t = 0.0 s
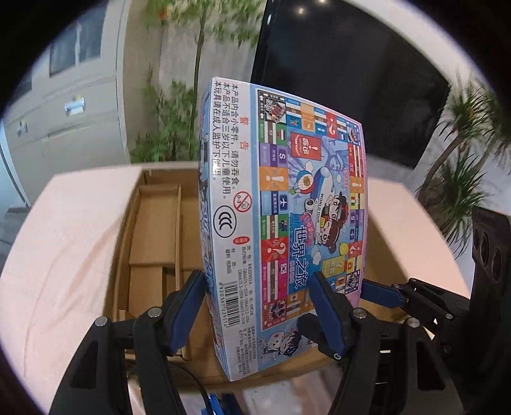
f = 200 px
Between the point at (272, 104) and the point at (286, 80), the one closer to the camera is the point at (272, 104).
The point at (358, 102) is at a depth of six hundred thirty-six millimetres.
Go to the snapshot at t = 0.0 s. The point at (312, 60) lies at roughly five hundred twenty-one millimetres from the camera.
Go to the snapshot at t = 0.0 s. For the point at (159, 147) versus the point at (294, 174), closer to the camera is the point at (294, 174).
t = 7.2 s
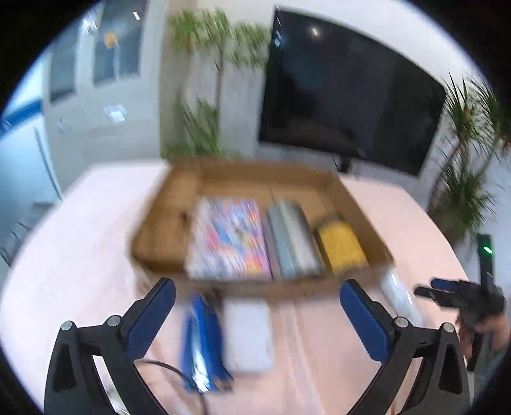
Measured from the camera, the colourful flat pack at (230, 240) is three hundred thirty-six millimetres away.
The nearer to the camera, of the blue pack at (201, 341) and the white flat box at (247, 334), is the blue pack.
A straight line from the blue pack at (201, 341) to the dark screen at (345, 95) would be one thousand five millimetres long.
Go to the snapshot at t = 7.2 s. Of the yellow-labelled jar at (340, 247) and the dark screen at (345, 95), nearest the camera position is the yellow-labelled jar.
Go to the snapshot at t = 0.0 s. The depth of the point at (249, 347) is one hundred eight millimetres.
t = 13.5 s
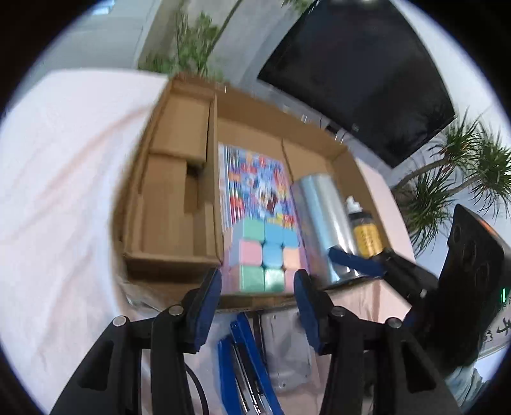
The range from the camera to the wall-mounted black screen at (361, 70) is five hundred seventy-four millimetres.
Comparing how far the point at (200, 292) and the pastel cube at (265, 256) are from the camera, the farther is the pastel cube at (265, 256).
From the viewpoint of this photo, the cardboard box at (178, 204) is two hundred one millimetres away.
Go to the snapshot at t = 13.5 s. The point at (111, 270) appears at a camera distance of one hundred sixty-seven millimetres.
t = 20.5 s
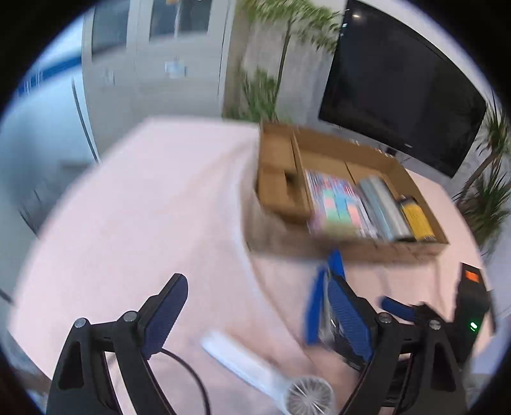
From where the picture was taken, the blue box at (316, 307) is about two hundred forty-one millimetres away.
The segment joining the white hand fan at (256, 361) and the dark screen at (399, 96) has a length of one thousand one hundred twenty millimetres.
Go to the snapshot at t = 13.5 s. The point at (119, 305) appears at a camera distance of one hundred fifty-five millimetres.
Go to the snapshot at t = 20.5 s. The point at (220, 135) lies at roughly five hundred thirty-seven millimetres from the camera.
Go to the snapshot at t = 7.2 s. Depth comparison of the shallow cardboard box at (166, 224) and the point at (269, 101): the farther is the point at (269, 101).
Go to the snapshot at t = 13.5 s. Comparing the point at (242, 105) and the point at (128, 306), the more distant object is the point at (242, 105).
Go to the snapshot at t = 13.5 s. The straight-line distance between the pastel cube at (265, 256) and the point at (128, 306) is one hundred fifty-seven millimetres.
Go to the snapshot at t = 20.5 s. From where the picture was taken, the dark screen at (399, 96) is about six hundred twenty-eight millimetres away.
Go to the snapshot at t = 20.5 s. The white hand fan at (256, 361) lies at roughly one hundred eighty-four millimetres from the camera.
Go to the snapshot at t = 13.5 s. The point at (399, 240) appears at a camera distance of six hundred twenty-two millimetres.
